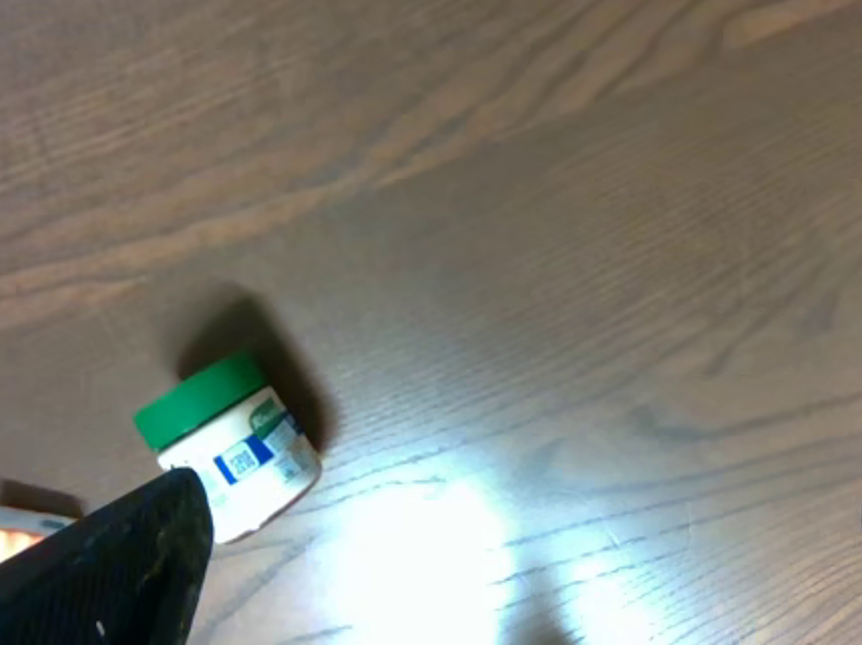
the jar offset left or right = 15.3 cm to the left
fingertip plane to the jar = 18.9 cm
